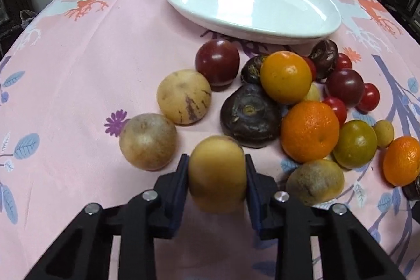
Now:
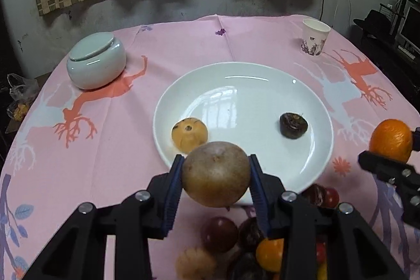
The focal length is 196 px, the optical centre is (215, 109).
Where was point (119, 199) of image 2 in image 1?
[114, 46]
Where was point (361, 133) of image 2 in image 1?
[371, 41]
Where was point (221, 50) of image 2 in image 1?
out of view
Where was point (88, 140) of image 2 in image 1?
[97, 12]
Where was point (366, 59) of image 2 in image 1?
[378, 3]
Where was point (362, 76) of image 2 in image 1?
[372, 8]
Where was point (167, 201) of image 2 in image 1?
on the gripper
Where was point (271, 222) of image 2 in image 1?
on the gripper
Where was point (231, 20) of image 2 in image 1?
out of view
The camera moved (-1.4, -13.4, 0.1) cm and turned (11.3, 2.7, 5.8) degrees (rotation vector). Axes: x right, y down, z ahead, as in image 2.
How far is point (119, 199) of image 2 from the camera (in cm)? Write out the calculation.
Same point in image 1: (114, 46)
Lens distortion: too large to triangulate
Estimated depth ≈ 20.4 cm
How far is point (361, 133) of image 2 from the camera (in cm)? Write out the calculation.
Same point in image 1: (371, 41)
Lens distortion: too large to triangulate
Estimated depth ≈ 27.4 cm
